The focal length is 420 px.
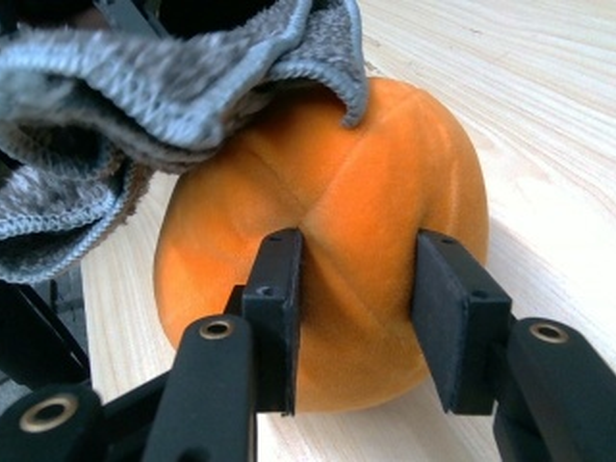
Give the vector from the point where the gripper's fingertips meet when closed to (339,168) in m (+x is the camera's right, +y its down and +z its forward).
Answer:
(-0.004, -0.021, -0.017)

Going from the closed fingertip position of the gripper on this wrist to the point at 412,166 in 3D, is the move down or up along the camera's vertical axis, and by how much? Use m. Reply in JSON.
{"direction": "up", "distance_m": 0.022}

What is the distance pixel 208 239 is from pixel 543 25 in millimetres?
319

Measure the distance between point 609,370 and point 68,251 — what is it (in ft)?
0.391

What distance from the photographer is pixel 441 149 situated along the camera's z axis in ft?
0.372

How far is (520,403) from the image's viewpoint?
0.066 metres

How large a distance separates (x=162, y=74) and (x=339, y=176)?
4.3cm

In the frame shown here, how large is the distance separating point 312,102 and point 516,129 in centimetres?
19.0

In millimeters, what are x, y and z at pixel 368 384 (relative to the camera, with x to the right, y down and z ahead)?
(16, 40, 108)

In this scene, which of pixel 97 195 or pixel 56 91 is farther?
pixel 97 195

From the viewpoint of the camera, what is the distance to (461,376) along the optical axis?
7.6 centimetres

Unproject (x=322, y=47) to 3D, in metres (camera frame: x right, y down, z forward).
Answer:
(0.004, -0.049, 0.112)

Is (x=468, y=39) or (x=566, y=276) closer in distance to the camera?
(x=566, y=276)

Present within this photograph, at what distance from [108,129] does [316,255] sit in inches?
2.04

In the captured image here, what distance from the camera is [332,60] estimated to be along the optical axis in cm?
10.7

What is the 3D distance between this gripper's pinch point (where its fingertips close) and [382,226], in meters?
0.019

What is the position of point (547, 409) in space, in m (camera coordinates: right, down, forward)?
(0.032, 0.024, 0.055)

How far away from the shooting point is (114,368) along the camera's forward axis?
0.223 meters

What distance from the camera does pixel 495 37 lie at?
314 millimetres

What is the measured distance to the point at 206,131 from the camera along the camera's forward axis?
0.289 ft

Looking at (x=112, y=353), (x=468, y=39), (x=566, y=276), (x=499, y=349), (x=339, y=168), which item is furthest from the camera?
(x=468, y=39)

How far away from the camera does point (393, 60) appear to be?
33.7 centimetres

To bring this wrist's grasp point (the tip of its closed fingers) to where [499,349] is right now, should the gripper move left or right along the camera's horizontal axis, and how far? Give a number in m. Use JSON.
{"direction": "right", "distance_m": 0.022}

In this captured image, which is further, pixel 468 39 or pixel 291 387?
pixel 468 39

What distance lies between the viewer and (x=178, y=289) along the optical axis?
12.2 cm

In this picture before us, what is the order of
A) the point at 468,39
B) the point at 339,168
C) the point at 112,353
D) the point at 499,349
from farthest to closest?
1. the point at 468,39
2. the point at 112,353
3. the point at 339,168
4. the point at 499,349

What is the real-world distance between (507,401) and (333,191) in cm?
5.3
